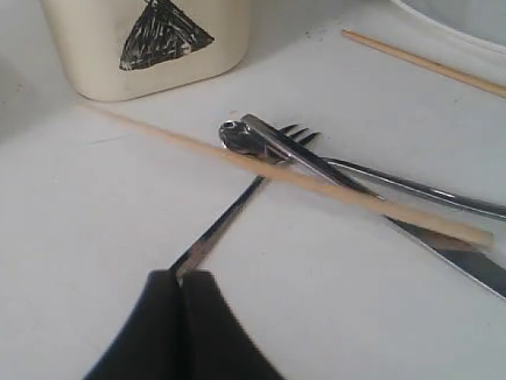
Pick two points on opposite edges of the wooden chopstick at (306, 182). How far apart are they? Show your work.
Actual span ≈ 24.7 cm
Endpoints: (127, 125), (492, 241)
Span in pixels = √((492 − 127)² + (241 − 125)²) = 383 px
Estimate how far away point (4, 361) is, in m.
0.28
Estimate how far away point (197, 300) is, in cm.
10.1
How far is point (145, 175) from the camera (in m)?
0.38
